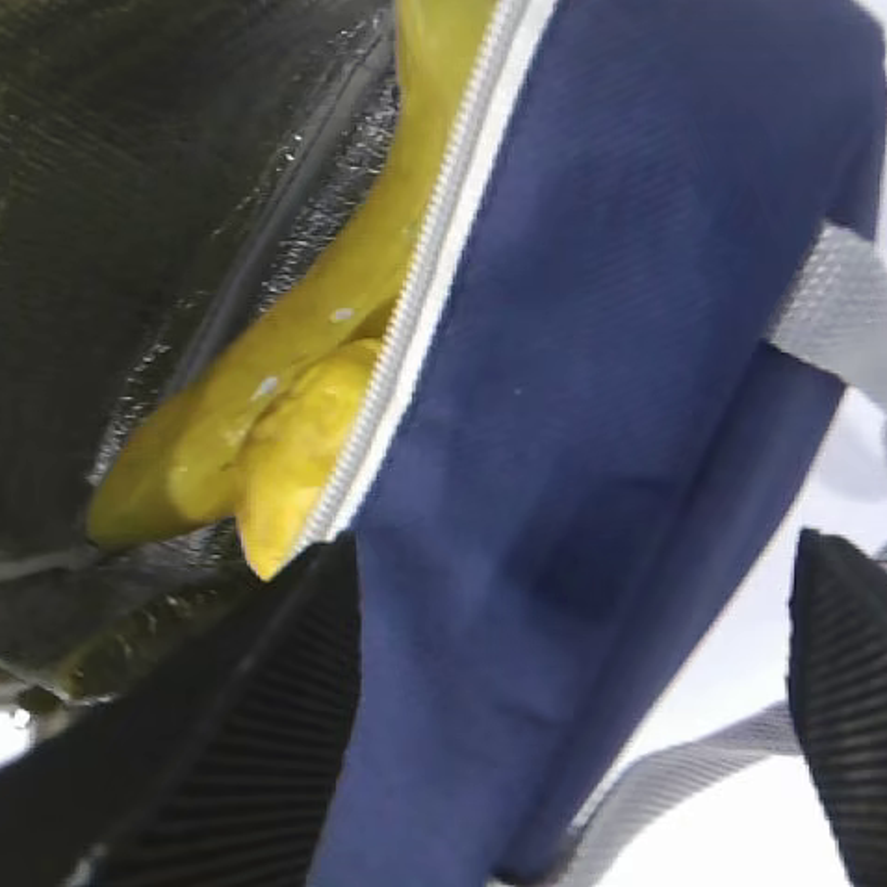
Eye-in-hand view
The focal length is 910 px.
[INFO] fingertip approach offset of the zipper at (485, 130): 31mm
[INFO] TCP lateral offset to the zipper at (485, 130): 11mm left
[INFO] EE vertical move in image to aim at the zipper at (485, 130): up
